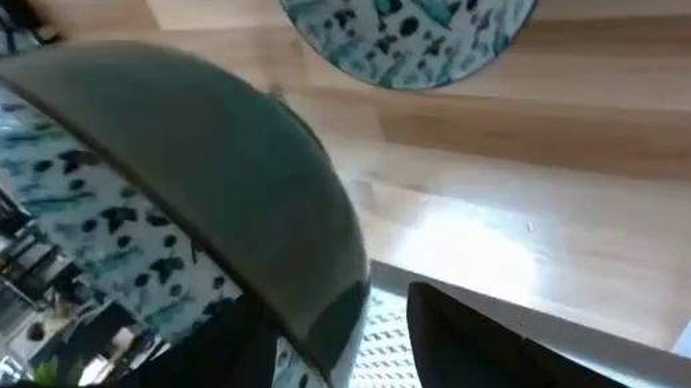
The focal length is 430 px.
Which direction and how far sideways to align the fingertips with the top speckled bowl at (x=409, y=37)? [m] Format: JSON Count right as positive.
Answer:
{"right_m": 0.038}
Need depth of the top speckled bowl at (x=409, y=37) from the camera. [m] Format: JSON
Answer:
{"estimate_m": 0.211}
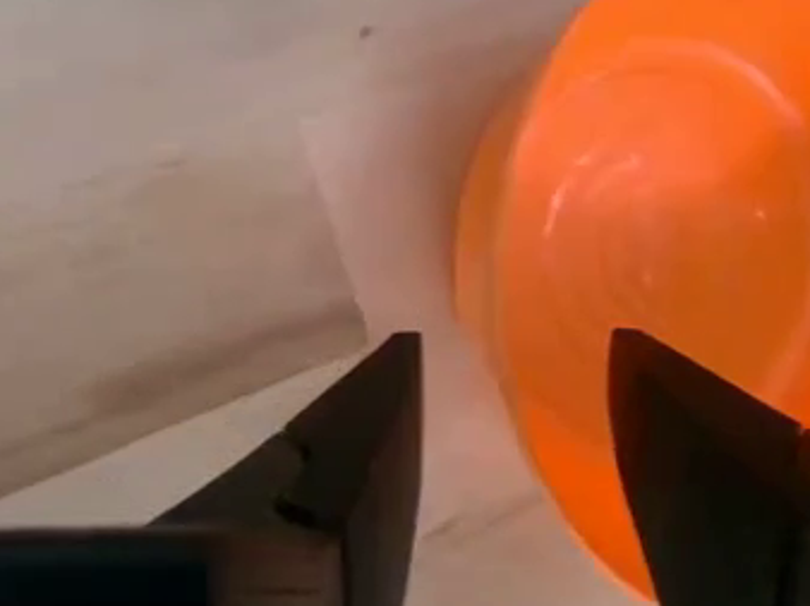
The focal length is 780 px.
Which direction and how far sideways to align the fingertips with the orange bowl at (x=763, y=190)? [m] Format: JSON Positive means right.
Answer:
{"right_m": 0.059}
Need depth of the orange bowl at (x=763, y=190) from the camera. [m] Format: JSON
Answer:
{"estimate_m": 0.173}
